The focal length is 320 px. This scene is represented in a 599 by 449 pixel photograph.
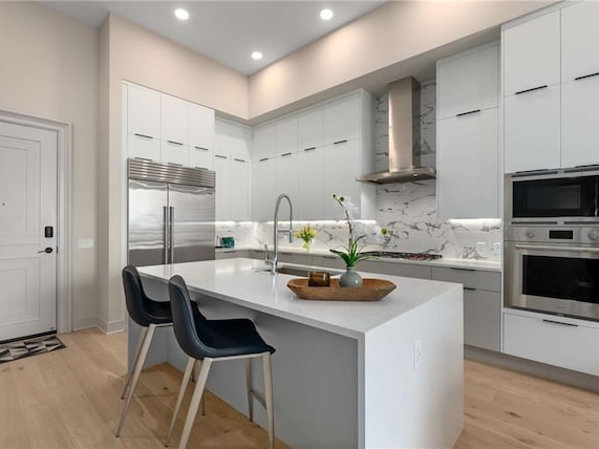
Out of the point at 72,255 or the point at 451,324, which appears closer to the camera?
the point at 451,324

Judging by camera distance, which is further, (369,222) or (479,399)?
(369,222)

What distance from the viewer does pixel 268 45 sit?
4228 mm

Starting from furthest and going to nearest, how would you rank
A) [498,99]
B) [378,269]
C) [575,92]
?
1. [378,269]
2. [498,99]
3. [575,92]

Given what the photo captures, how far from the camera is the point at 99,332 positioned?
144 inches

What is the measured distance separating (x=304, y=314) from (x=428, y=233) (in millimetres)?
2947

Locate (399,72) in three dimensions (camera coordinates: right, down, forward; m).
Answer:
(1.10, -1.68, 3.58)

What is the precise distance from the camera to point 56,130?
363 centimetres

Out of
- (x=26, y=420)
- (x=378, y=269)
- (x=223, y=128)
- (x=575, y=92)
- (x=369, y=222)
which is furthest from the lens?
(x=223, y=128)

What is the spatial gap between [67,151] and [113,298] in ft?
5.71

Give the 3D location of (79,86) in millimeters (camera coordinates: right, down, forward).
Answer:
(-2554, -1599, 3758)

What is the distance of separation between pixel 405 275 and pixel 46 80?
4.36m

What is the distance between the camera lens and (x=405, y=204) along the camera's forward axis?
401 cm

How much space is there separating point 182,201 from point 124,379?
7.60ft

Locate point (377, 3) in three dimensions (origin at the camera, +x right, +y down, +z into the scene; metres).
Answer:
(0.82, -2.33, 3.42)

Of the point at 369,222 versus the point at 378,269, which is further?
the point at 369,222

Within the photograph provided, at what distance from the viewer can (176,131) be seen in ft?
13.9

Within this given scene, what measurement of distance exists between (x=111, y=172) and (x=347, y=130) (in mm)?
2826

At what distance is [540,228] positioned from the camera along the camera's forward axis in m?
2.57

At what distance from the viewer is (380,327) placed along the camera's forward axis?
1.11 m

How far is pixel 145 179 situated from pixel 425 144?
11.1ft

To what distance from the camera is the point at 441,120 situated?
328 cm

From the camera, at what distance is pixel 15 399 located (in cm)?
225
